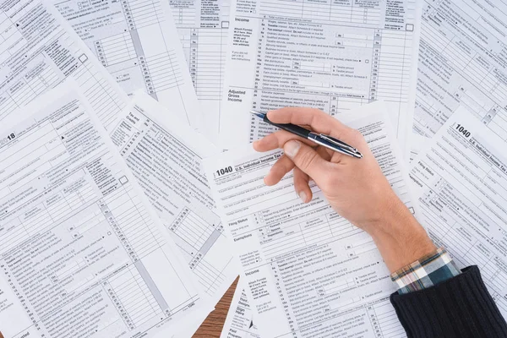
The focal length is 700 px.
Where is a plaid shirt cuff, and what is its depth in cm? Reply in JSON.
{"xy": [425, 272], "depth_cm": 76.5}
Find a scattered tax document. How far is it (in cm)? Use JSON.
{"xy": [177, 188], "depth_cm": 81.9}
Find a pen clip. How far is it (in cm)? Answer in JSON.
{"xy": [338, 143], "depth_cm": 75.1}
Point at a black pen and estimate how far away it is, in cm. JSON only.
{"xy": [313, 137], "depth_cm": 75.5}
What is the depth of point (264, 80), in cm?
82.3
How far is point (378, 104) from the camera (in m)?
0.81
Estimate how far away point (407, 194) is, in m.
0.80
